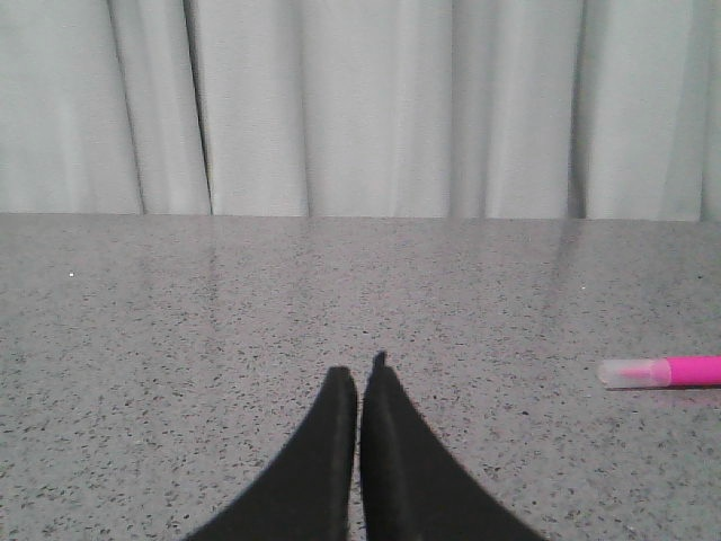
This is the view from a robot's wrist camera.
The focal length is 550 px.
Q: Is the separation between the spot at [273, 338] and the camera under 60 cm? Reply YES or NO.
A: YES
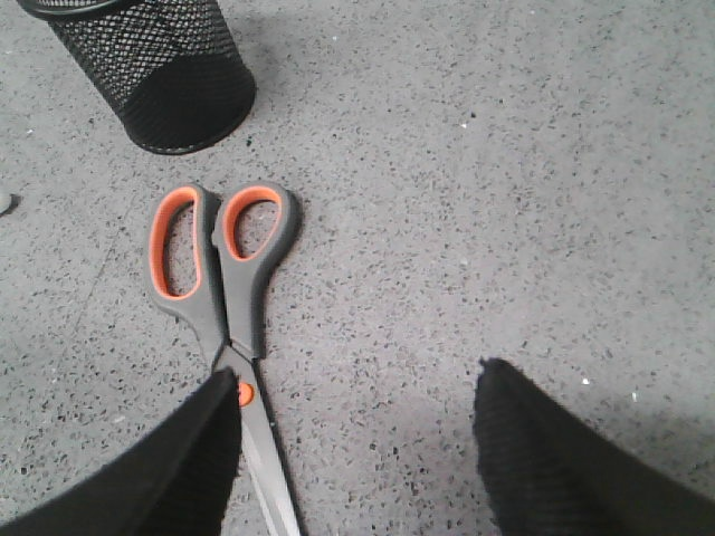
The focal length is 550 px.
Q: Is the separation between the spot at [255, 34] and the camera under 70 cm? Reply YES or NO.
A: YES
